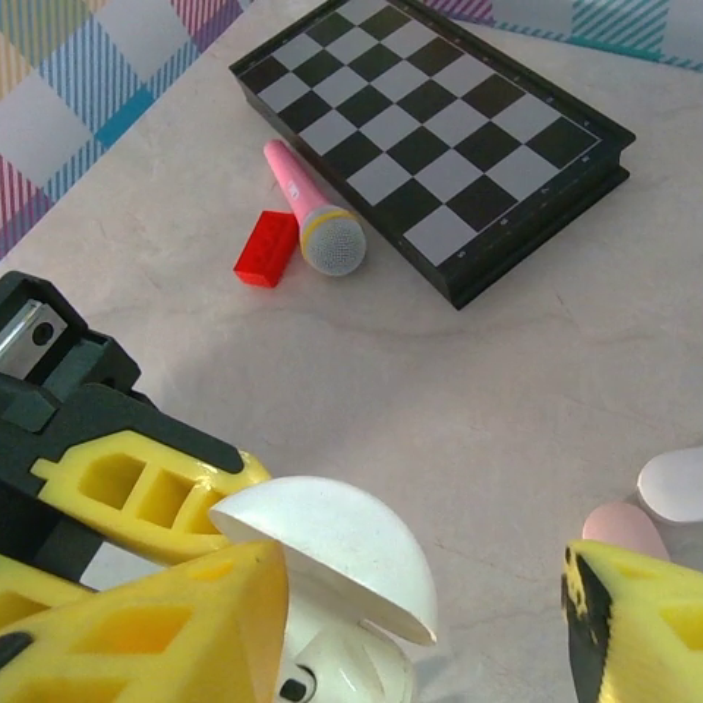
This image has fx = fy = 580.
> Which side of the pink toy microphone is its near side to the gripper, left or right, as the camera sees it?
right
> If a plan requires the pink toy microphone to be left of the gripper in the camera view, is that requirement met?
yes
